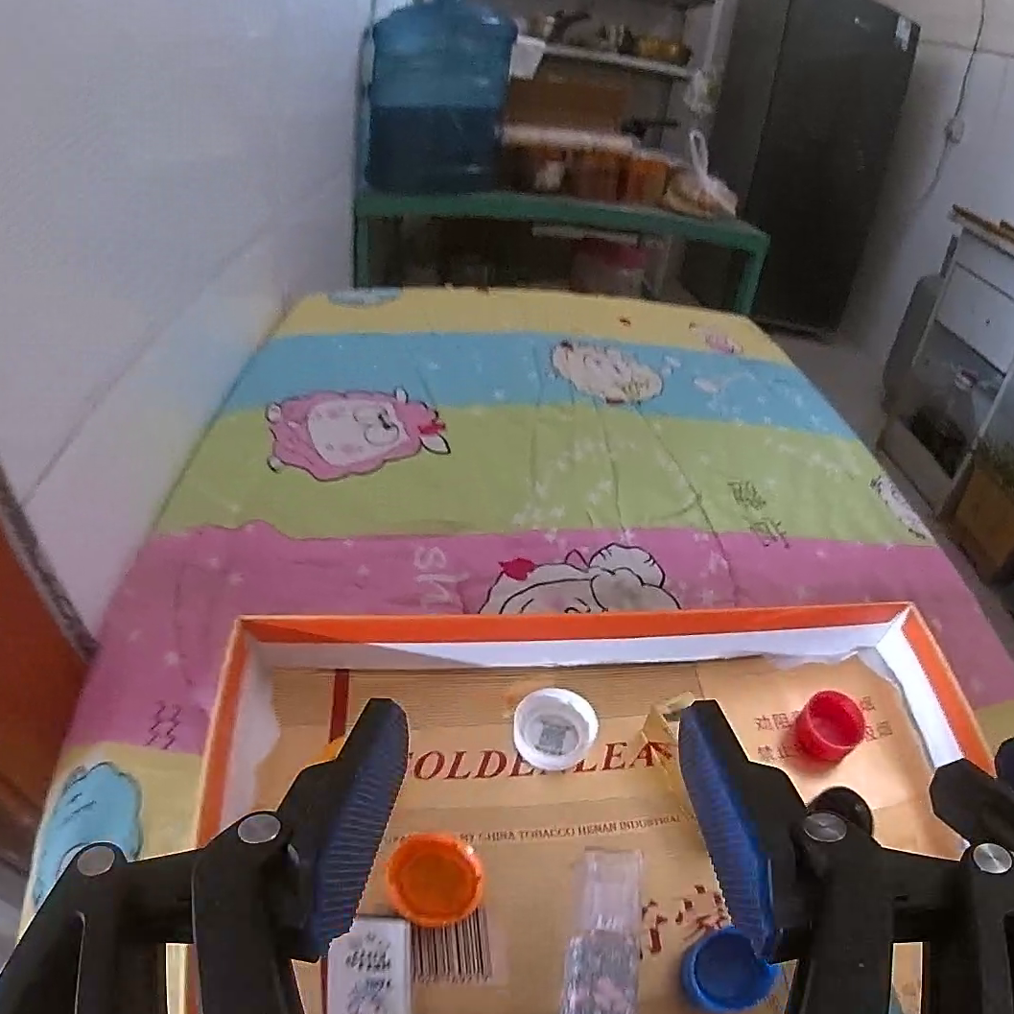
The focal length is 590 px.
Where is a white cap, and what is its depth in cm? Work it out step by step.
Pixel: (555, 727)
Edge pixels: (512, 730), (598, 730)
Apparent size = 598 - 512 = 86 px
True size ≈ 3.1 cm
Distance = focal length · true size / apparent size = 590 · 3.1 / 86 = 21.3 cm
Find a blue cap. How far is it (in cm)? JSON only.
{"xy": [726, 967], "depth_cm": 14.8}
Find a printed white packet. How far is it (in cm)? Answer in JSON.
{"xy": [371, 1013], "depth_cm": 12.6}
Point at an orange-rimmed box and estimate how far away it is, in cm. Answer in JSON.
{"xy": [227, 725], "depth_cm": 17.6}
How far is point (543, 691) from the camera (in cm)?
21.9
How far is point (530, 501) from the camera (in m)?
0.32
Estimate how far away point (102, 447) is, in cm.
22.7
